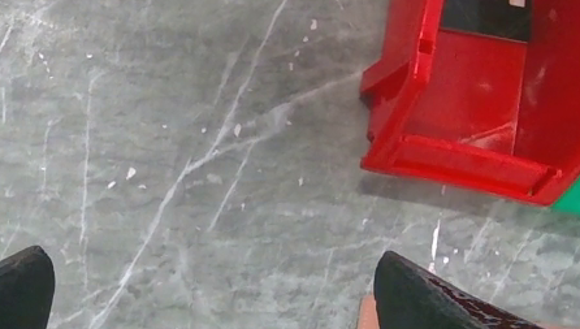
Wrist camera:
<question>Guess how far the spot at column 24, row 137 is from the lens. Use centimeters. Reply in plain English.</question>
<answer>From the lens, the spot at column 24, row 137 is about 30.4 cm away.</answer>
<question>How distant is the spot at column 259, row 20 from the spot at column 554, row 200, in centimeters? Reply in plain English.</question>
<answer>Straight-line distance, the spot at column 554, row 200 to the spot at column 259, row 20: 20.5 cm.</answer>
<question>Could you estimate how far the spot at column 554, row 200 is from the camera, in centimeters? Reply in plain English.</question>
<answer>Looking through the camera, the spot at column 554, row 200 is about 34.4 cm away.</answer>
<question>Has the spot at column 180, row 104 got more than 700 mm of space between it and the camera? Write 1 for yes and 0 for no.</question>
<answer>0</answer>
